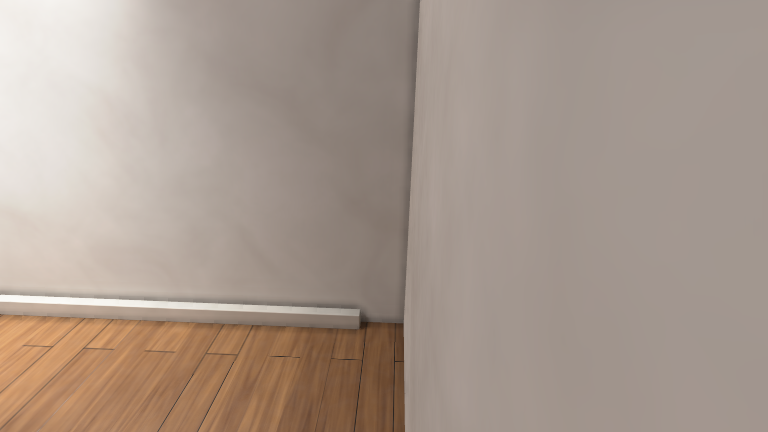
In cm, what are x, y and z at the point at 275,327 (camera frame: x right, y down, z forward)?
(-49.3, 50.6, 181.9)

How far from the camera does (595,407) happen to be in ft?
0.38

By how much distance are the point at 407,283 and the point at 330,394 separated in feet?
1.64

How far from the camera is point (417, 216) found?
41.22 inches

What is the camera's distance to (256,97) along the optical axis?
4.848ft

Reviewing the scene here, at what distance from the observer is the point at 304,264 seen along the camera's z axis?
1.76m

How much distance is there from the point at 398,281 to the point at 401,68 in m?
0.89

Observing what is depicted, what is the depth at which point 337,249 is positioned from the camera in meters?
1.72

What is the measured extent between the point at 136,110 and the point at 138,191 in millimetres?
335

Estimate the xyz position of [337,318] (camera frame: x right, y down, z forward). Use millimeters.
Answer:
(-208, 459, 1794)

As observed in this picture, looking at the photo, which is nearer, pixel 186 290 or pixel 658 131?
pixel 658 131

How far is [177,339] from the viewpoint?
1.73 metres

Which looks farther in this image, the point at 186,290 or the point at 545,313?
the point at 186,290

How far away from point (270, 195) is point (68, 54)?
2.815 ft

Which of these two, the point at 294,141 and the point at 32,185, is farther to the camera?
the point at 32,185

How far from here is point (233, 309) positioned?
180.5 cm

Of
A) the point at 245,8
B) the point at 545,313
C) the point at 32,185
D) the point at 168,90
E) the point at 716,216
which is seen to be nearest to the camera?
the point at 716,216

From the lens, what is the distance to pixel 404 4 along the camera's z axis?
133.7 cm

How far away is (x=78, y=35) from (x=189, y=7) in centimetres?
42.5

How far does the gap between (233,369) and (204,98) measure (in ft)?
3.44

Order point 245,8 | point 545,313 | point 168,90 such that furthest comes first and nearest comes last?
1. point 168,90
2. point 245,8
3. point 545,313

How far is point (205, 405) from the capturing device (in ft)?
4.68

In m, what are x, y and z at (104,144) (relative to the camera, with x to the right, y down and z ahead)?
(-1.096, -0.280, 1.572)
